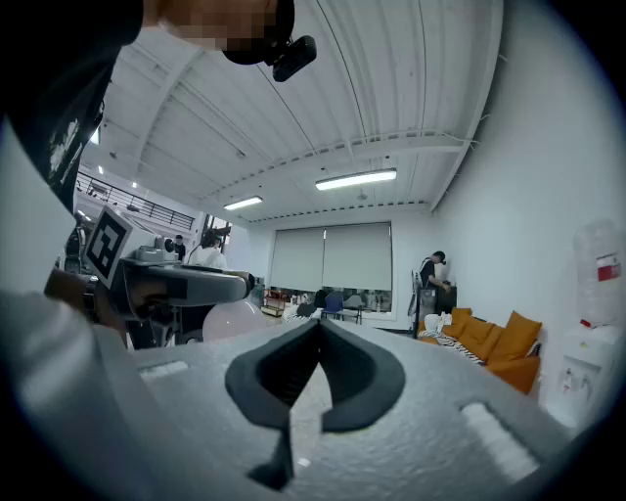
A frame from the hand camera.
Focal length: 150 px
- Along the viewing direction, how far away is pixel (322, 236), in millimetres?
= 4430
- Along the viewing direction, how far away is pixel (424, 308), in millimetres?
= 2239
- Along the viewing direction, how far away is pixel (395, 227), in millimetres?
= 3434
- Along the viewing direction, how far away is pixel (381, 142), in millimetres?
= 1700
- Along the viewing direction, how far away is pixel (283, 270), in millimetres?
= 4808
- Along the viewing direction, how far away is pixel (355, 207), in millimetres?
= 3914
